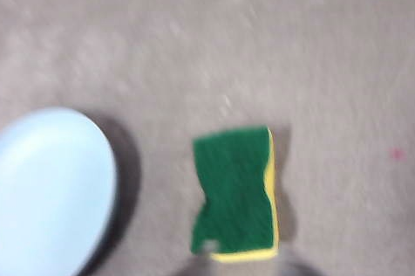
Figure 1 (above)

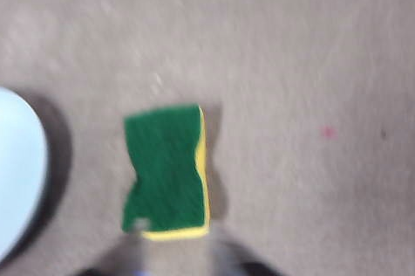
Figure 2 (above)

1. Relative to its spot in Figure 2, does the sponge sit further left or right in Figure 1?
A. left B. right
B. right
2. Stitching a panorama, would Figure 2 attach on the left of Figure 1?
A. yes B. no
B. no
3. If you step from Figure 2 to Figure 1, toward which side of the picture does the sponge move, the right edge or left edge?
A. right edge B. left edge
A. right edge
